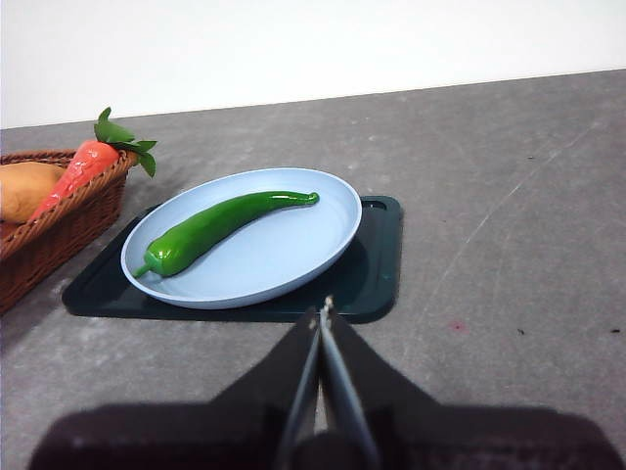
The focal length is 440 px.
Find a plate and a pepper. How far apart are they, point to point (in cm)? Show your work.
Plate: at (288, 247), depth ≈ 36.8 cm
Pepper: at (190, 239), depth ≈ 35.6 cm
Offset across the image ≈ 7.8 cm
Depth offset = 36.8 - 35.6 = 1.2 cm
Total distance = sqrt(offset across the image^2 + depth offset^2) = sqrt(7.8^2 + 1.2^2) = 7.9 cm
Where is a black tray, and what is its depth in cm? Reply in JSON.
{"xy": [362, 279], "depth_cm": 32.7}
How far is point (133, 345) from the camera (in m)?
0.308
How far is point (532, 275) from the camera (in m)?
0.308
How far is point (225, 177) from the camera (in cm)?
44.3
